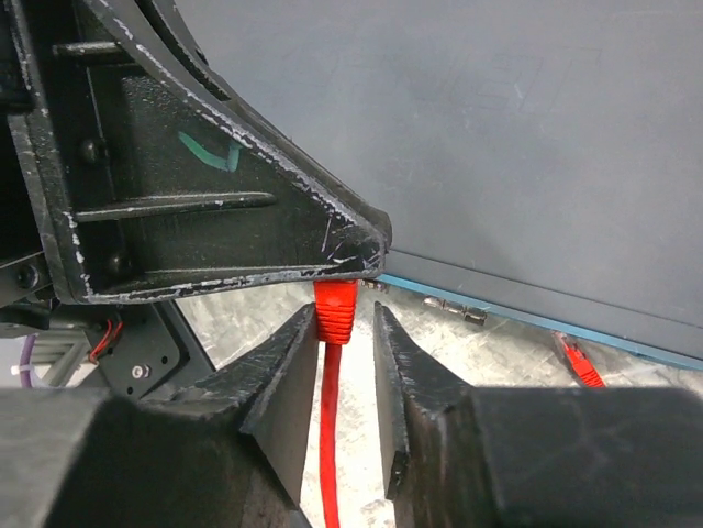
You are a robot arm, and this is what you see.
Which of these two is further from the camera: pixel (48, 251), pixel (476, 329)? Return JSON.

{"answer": "pixel (476, 329)"}

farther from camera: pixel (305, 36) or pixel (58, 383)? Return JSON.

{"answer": "pixel (58, 383)"}

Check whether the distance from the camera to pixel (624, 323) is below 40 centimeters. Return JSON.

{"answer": true}

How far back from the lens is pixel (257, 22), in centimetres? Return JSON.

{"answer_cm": 33.9}

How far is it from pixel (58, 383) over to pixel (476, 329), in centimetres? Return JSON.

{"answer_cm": 35.7}

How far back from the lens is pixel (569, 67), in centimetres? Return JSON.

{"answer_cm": 26.1}

